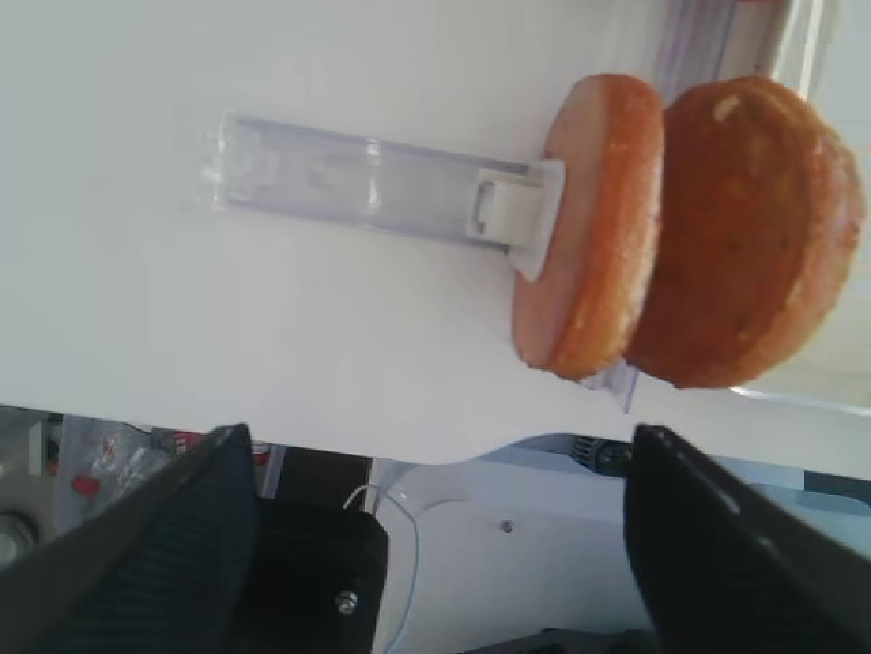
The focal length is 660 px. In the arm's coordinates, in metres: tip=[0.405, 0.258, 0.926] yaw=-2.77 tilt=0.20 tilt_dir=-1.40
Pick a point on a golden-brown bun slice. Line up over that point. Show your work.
Golden-brown bun slice: pixel (760, 191)
Spot straight below the gripper: (421, 302)
Gap right in the picture ~ 0.089 m
Gap up in the picture ~ 0.044 m
Picture right, in the arm's axes = (cos(yaw), sin(yaw)) = (cos(-2.77), sin(-2.77)) = (-0.932, -0.363)
Picture up, in the arm's axes = (-sin(yaw), cos(yaw)) = (0.363, -0.932)
Move = gap right * picture right + gap up * picture up = 0.089 * (-0.932, -0.363) + 0.044 * (0.363, -0.932) = (-0.067, -0.073) m
New position = tip + move = (0.405, 0.258) + (-0.067, -0.073) = (0.338, 0.185) m
Distance to move = sqrt((-0.067)**2 + (-0.073)**2) = 0.099 m
Lined up before moving (within 0.02 m)? 0.099 >= 0.02, so no
